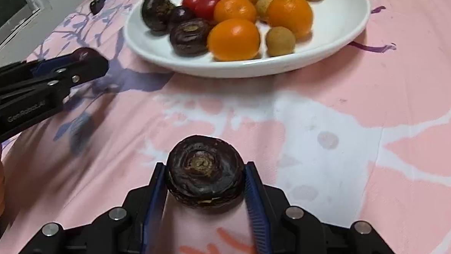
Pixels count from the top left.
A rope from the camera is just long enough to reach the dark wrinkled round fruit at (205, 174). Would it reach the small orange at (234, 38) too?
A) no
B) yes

A)

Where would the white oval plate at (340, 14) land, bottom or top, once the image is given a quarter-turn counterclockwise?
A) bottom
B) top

B)

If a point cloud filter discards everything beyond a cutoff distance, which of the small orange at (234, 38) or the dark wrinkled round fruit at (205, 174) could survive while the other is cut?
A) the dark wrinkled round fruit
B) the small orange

A)

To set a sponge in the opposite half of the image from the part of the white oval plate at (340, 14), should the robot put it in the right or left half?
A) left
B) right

A)

